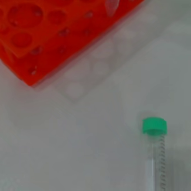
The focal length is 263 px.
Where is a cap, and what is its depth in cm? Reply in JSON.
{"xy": [154, 125], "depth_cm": 25.6}
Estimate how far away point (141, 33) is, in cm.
32.5
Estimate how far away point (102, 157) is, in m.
0.248
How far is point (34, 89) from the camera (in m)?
0.275
